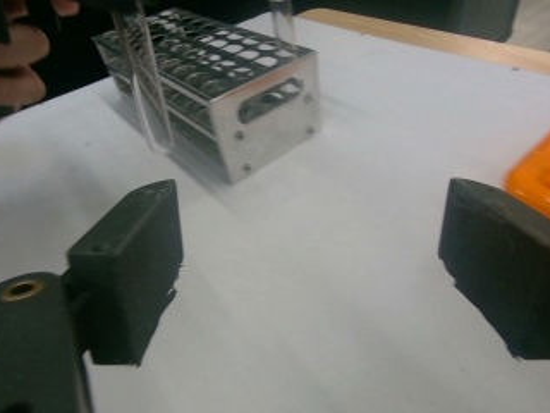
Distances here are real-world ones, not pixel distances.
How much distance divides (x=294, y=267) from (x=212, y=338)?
64 mm

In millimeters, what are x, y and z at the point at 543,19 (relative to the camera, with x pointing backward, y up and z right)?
(-2098, 1078, 1553)

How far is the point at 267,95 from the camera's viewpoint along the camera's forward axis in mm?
299

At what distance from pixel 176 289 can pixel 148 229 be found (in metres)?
0.16

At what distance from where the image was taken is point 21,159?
38.2 centimetres

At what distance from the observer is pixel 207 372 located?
0.19 meters

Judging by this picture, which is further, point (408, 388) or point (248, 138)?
point (248, 138)

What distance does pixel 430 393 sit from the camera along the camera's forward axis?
171 mm

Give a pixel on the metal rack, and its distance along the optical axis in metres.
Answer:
(215, 78), 0.279 metres

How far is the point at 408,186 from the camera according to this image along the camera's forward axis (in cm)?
27.2

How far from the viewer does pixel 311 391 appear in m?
0.18

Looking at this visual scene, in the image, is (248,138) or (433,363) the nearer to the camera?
(433,363)

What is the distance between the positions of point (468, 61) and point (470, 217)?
38.3 cm

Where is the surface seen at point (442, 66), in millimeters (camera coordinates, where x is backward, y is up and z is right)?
(-397, 152, 181)

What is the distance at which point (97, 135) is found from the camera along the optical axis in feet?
1.29

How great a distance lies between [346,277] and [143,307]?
0.16 m

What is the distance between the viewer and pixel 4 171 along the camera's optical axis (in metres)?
0.37

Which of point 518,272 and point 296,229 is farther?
point 296,229

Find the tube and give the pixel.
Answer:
[145,88]
